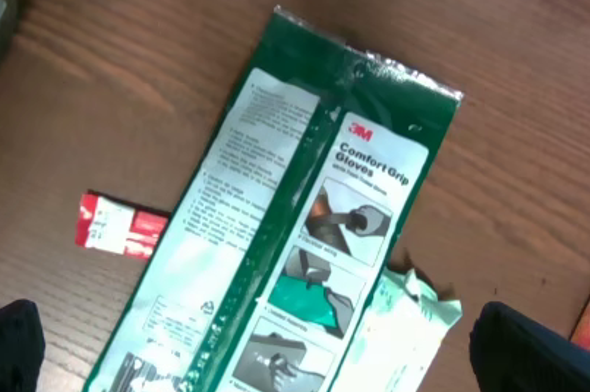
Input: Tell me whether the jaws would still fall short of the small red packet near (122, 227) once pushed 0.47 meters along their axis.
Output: no
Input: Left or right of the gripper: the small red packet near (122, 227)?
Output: left
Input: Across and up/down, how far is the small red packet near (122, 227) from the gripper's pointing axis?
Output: 0.086 meters to the left, 0.103 meters down
